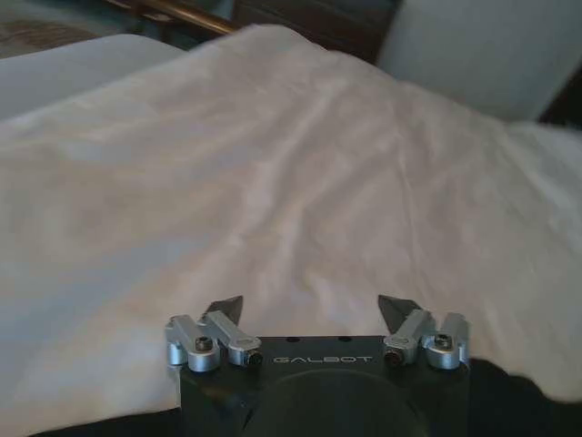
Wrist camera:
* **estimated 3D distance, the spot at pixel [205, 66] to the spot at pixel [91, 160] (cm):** 39
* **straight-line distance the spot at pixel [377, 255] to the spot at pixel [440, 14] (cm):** 311
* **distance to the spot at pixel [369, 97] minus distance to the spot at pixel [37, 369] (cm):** 68
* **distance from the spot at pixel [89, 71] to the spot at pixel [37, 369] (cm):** 98
